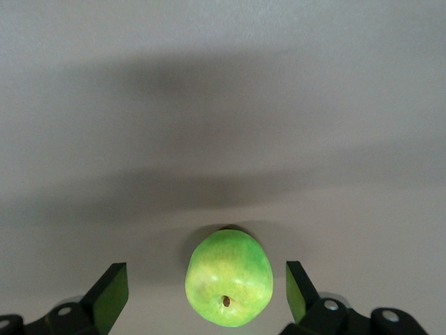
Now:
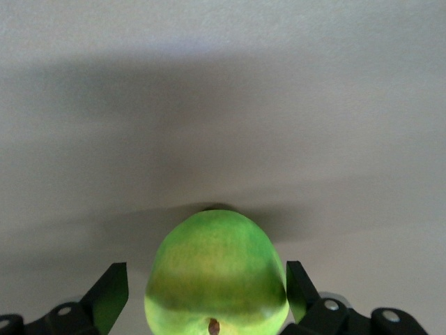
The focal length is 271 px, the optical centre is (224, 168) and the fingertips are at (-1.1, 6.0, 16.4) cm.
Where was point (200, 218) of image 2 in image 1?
[218, 236]
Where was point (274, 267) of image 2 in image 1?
[263, 267]
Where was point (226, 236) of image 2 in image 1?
[234, 248]
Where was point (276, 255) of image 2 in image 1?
[266, 259]
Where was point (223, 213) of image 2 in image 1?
[233, 232]
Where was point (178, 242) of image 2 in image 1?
[205, 251]
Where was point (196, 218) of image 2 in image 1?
[215, 236]
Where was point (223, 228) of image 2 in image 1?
[232, 243]
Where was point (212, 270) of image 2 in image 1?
[225, 268]
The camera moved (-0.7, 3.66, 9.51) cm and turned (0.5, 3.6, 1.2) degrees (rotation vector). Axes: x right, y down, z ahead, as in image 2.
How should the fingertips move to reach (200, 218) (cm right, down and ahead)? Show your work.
In image 1: (218, 236)
Lens distortion: small
With the camera's turn undone = (218, 236) rotated by (-0.5, -3.6, -1.2) degrees = (202, 239)
Disparity in y = 239 − 218 = 21 px
Pixels from centre = 239 − 168 = 71 px
Depth = (focal length × move down − pixels from centre × move ahead) / disparity = (271 × 3.66 − 71 × 9.51) / 21 = (991.86 − 675.21) / 21 = 316.65 / 21 = 15.1 cm
Right of the camera = (x − centre x) × depth / focal length = (200 − 224) × 15.1 / 271 = -1.3 cm
Down from the camera = (y − centre y) × depth / focal length = (218 − 168) × 15.1 / 271 = 2.8 cm
Offset = (right, down, depth) − fingertips = (-1.3, 2.8, 15.1) − (-1.1, 6.0, 16.4) = (-0.2, -3.2, -1.3) cm
Is that point where the fingertips would close? no
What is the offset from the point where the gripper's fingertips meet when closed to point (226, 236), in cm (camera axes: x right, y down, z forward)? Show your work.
In image 1: (234, 248)
Lens distortion: small
With the camera's turn undone = (234, 248) rotated by (-0.5, -3.6, -1.2) degrees = (219, 250)
Disparity in y = 250 − 236 = 14 px
Pixels from centre = 250 − 168 = 82 px
Depth = (focal length × move down − pixels from centre × move ahead) / disparity = (271 × 3.66 − 82 × 9.51) / 14 = (991.86 − 779.82) / 14 = 212.04 / 14 = 15.1 cm
Right of the camera = (x − centre x) × depth / focal length = (226 − 224) × 15.1 / 271 = 0.1 cm
Down from the camera = (y − centre y) × depth / focal length = (236 − 168) × 15.1 / 271 = 3.8 cm
Offset = (right, down, depth) − fingertips = (0.1, 3.8, 15.1) − (-1.1, 6.0, 16.4) = (1.2, -2.2, -1.3) cm
Is that point where the fingertips would close? no
